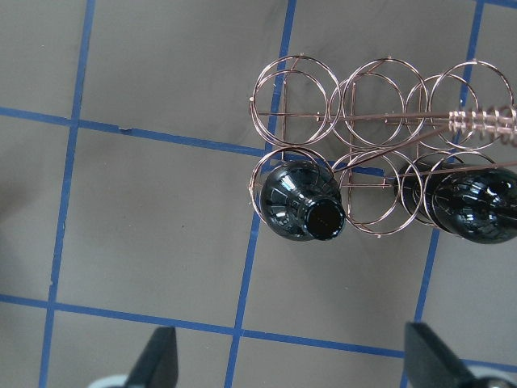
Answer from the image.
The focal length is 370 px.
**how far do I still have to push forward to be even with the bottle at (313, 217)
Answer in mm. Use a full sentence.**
Moving straight along its axis, the tool tip reaches the level of the bottle at (313, 217) after 72 millimeters.

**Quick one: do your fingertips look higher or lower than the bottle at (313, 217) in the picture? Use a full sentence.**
In the picture, the fingertips appear lower than the bottle at (313, 217).

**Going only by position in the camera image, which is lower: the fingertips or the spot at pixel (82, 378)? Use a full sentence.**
The spot at pixel (82, 378) is lower in the camera image.

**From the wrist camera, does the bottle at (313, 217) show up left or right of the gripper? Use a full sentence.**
Horizontally, the bottle at (313, 217) is offset from the gripper to the right.

